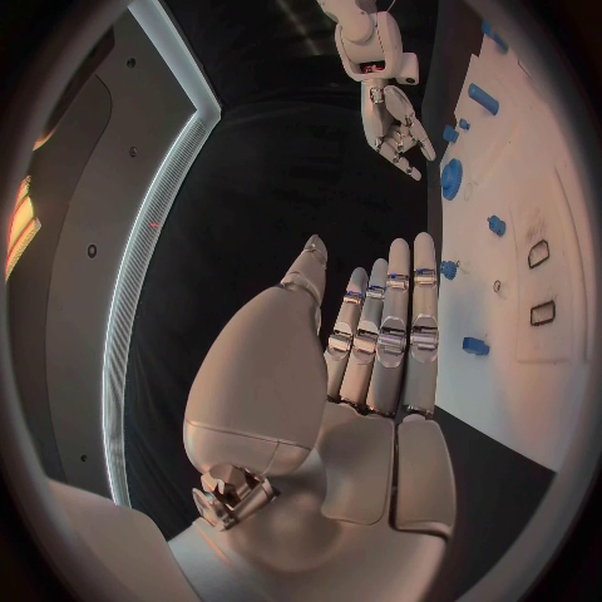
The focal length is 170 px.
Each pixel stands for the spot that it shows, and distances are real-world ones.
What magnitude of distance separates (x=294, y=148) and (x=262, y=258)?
0.54 m

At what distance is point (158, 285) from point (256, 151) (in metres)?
0.93

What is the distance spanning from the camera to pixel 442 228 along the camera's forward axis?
24.7cm

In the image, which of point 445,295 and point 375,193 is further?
point 375,193

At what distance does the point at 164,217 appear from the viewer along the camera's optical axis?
38.43 inches

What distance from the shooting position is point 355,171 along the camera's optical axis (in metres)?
0.73

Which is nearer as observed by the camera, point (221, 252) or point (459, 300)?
point (459, 300)

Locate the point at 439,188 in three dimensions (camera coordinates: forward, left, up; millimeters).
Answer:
(266, -286, 192)

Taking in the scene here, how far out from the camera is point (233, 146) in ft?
3.00

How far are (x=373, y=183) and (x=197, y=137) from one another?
1353 mm

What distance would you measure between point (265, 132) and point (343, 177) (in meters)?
0.59

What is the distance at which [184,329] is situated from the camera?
808 millimetres

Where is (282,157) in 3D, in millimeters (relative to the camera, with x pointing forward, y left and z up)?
(815, 117, 636)

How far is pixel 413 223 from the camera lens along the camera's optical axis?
609 millimetres

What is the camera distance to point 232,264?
79.1cm

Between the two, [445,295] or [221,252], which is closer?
[445,295]

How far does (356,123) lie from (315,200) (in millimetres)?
515

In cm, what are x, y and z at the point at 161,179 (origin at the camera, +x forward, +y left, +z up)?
(88.1, 105.0, 72.1)

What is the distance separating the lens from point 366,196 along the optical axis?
2.307 ft

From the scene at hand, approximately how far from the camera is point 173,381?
791 mm

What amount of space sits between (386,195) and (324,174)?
310 mm
